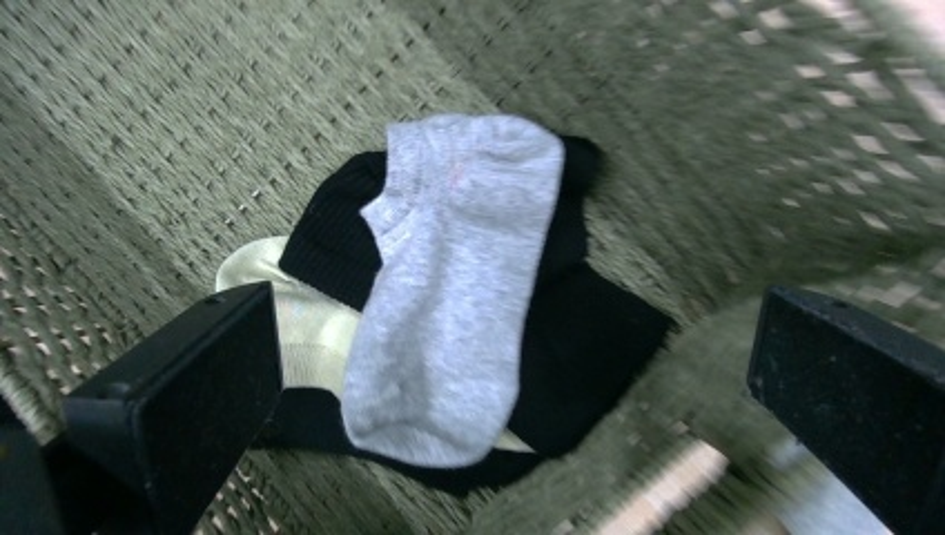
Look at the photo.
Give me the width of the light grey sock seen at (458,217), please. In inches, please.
Approx. 2.3 in.
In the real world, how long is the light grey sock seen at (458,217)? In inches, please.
Approx. 5.0 in.
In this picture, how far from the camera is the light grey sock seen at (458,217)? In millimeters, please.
Approx. 189 mm.
